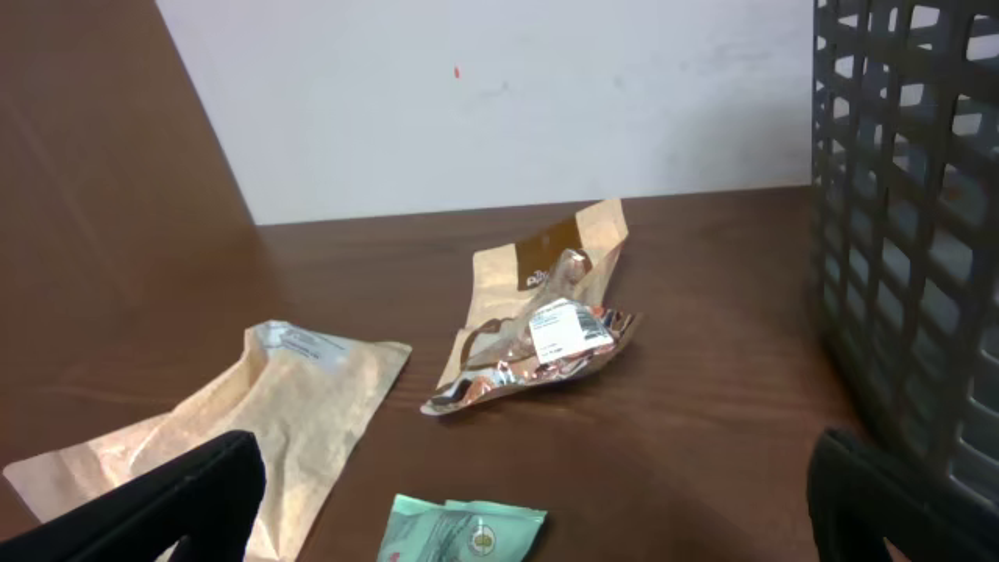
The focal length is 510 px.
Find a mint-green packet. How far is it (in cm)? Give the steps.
Location: (459, 531)
Endpoints: (387, 528), (539, 528)
Size in the image = 539 − 387 = 152 px
True size ≈ 7.5 cm
Distance from the camera = focal length × true size ÷ size in the image = 510 × 7.5 ÷ 152 = 25.2 cm
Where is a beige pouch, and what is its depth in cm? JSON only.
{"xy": [300, 392], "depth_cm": 34.8}
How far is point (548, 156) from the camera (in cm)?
60.6
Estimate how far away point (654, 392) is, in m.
0.337
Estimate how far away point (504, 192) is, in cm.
64.2
